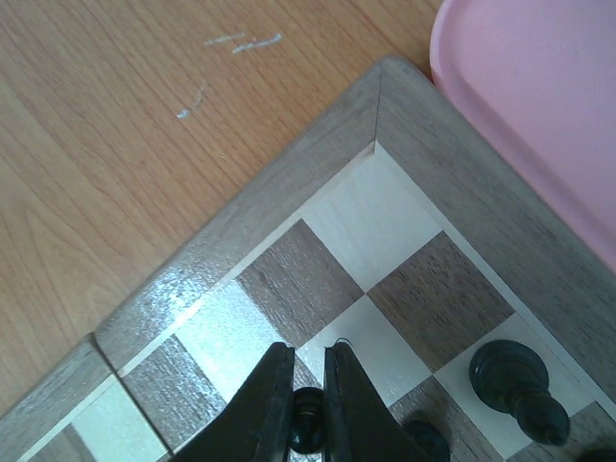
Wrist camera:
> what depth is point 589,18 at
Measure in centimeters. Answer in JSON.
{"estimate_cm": 12.1}
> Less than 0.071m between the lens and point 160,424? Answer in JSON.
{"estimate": false}
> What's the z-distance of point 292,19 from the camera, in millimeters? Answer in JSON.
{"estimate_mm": 145}
